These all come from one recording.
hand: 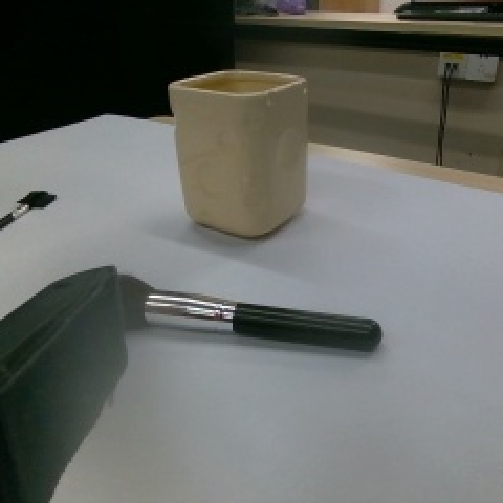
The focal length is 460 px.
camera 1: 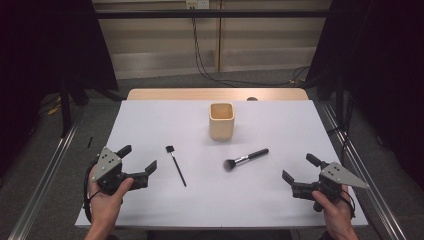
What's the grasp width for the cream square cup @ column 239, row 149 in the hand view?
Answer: 3.9 in
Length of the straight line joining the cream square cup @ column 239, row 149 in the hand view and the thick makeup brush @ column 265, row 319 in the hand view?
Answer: 4.9 in
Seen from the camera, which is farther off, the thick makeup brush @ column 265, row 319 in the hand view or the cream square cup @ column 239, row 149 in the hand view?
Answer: the cream square cup
